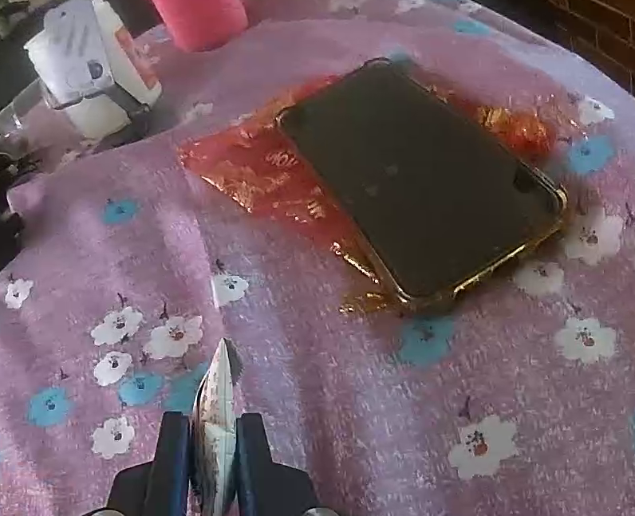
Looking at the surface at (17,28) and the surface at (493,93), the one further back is the surface at (17,28).
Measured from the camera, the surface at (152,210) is 25.9 cm away.
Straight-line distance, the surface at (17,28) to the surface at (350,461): 160.5 cm.
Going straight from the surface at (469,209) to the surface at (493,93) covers 7.7 cm.
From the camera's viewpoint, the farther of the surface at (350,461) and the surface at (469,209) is the surface at (469,209).
